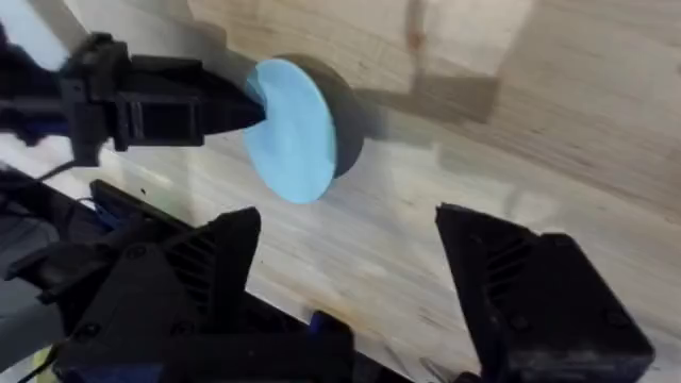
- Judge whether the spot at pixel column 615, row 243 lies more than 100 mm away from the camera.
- yes
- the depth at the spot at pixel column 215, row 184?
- approx. 410 mm
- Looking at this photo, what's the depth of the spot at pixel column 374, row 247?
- approx. 363 mm
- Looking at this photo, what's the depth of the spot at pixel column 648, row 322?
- approx. 288 mm
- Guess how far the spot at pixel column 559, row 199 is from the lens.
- approx. 268 mm
